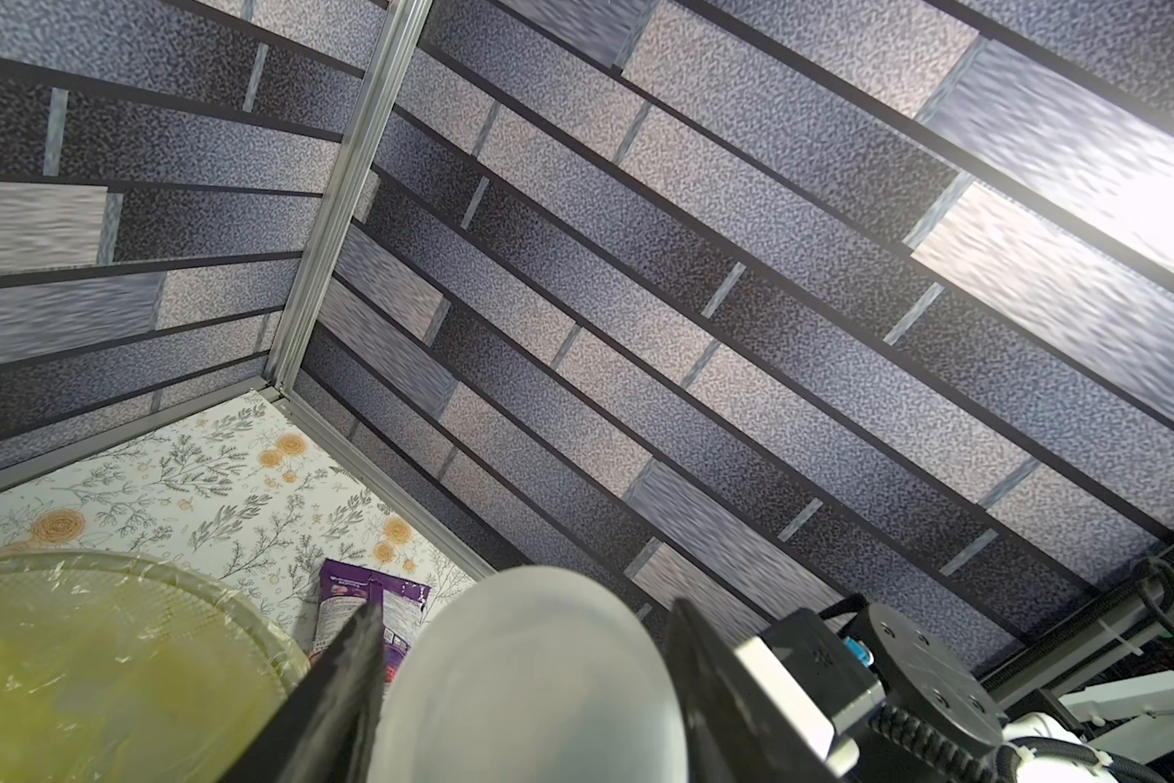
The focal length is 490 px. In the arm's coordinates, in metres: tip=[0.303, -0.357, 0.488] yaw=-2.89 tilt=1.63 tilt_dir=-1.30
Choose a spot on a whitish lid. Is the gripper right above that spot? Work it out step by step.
Whitish lid: at (532, 680)
Where the gripper would land: (519, 620)
Gap right in the image ≈ 0.000 m
Gap up in the image ≈ -0.012 m
Image right, in the arm's axes = (cos(yaw), sin(yaw)) = (cos(-2.89), sin(-2.89)) = (-0.969, -0.249)
Image up, in the arm's axes = (-sin(yaw), cos(yaw)) = (0.249, -0.969)
Move = gap right × image right + gap up × image up = 0.000 × (-0.969, -0.249) + (-0.012) × (0.249, -0.969) = (-0.003, 0.012) m
New position = tip + move = (0.303, -0.357) + (-0.003, 0.012) = (0.300, -0.345) m
Distance to move = √((-0.003)² + 0.012²) = 0.012 m
Lined up (within 0.02 m)? 0.012 < 0.02, so yes
